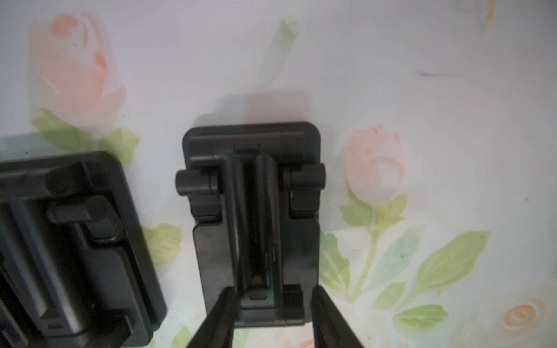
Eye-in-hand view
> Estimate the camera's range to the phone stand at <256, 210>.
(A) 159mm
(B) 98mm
(B)
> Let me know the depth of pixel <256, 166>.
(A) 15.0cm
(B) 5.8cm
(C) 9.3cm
(C)
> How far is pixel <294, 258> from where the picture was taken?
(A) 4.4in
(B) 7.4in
(A)
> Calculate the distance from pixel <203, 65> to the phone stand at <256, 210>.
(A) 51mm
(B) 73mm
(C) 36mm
(B)
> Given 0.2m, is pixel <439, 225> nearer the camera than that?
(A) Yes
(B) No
(A)
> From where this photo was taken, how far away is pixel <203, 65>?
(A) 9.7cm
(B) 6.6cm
(A)
